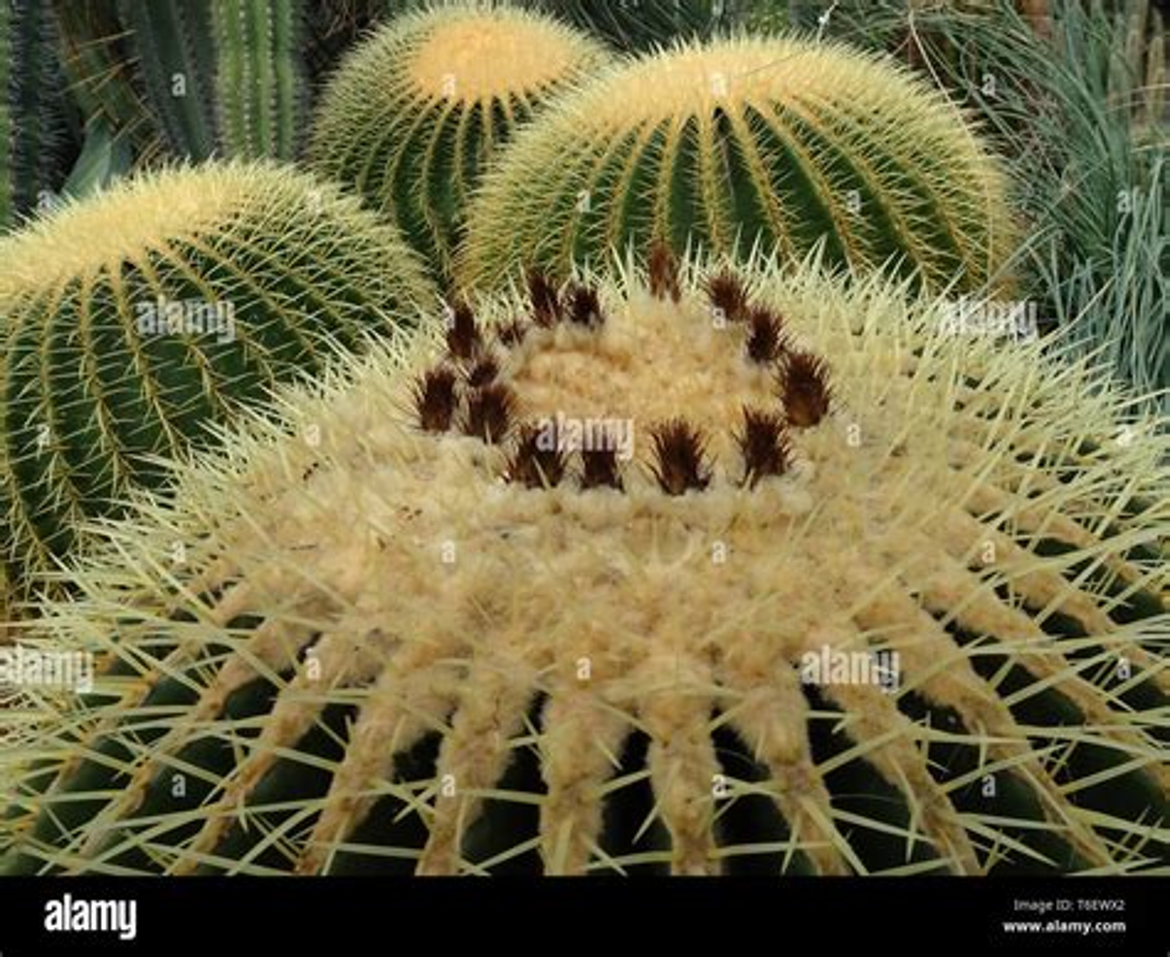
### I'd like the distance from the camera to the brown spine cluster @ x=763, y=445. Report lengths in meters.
1.46 m

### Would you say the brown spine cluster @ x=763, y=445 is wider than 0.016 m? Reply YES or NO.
YES

